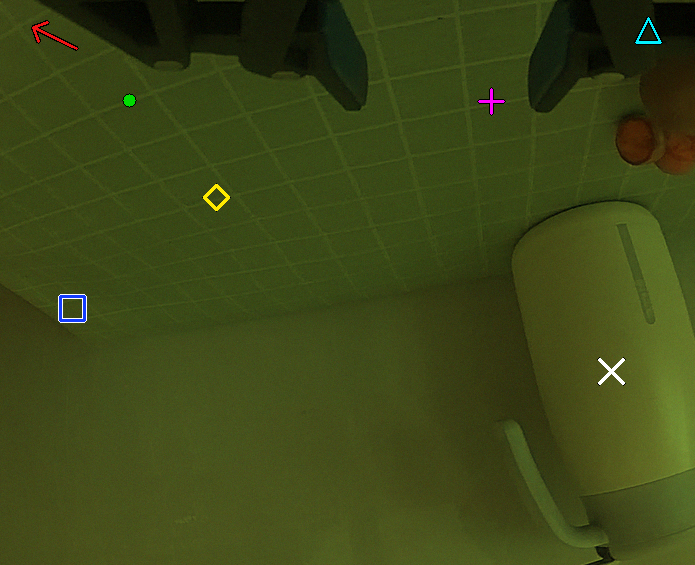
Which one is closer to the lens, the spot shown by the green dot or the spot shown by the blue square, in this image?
the spot shown by the green dot
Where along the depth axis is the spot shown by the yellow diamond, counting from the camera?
Close to 325 mm.
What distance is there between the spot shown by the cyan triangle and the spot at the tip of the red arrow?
Around 231 mm, point to point.
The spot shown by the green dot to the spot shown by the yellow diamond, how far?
Around 97 mm, point to point.
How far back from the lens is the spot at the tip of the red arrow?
Roughly 186 mm.
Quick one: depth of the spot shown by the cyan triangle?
The spot shown by the cyan triangle sits about 66 mm away.
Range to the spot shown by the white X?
That's 327 mm.
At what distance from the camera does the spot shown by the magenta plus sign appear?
Close to 259 mm.
